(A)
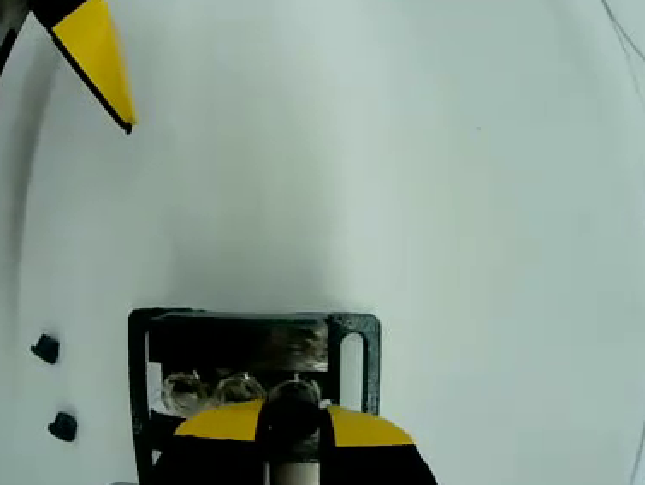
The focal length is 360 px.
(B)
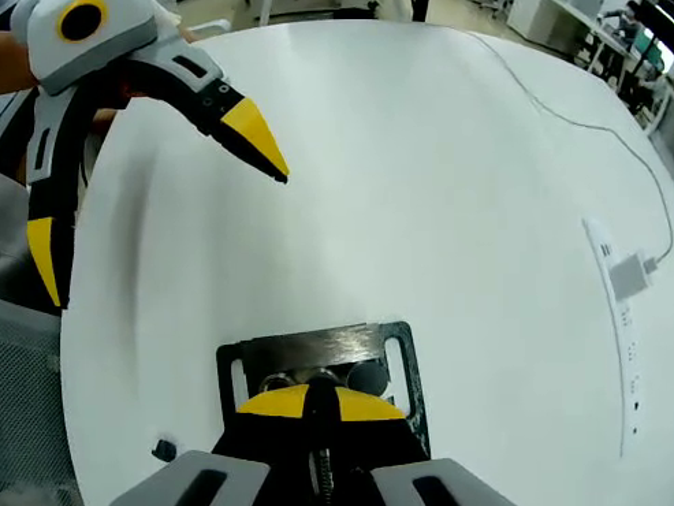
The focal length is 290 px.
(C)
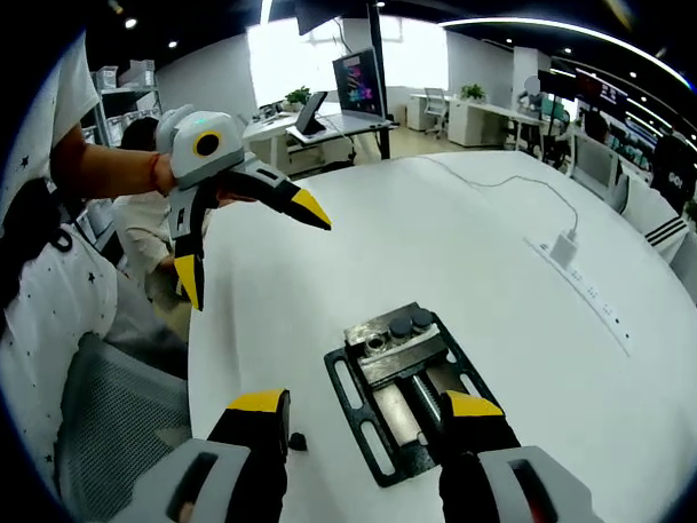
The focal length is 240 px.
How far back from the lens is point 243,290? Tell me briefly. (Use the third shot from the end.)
It's roughly 7.5 inches from the lens.
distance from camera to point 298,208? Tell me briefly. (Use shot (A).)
About 7.8 inches.
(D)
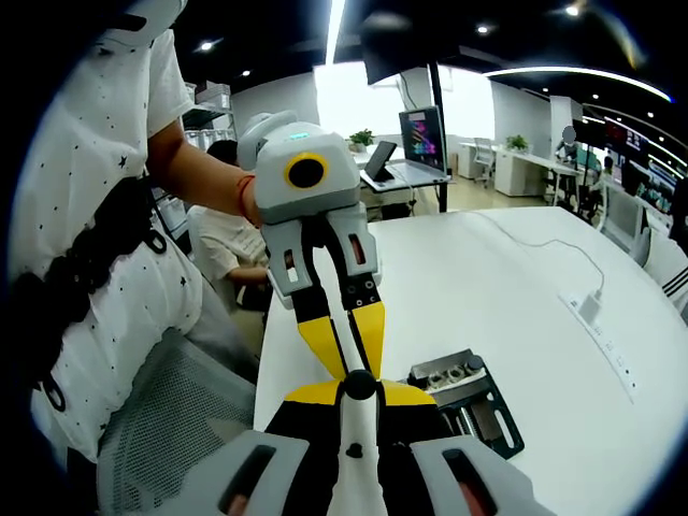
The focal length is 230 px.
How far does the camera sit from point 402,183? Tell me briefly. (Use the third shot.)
21.2 inches.
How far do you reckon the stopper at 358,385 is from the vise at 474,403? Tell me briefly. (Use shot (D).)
I get 6.8 inches.
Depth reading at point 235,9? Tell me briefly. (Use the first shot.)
Around 8.7 inches.
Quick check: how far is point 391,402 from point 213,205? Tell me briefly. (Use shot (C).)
roughly 11.0 inches
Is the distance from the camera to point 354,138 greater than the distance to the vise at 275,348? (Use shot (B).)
Yes.
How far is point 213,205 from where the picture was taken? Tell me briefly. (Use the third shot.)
Roughly 9.9 inches from the viewpoint.
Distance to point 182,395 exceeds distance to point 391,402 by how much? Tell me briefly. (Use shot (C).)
1.6 inches.
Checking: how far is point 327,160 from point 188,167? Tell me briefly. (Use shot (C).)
The distance is about 99.7 inches.
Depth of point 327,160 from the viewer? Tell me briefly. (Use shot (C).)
Depth: 98.4 inches.
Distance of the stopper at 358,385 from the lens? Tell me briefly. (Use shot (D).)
4.6 inches from the camera.
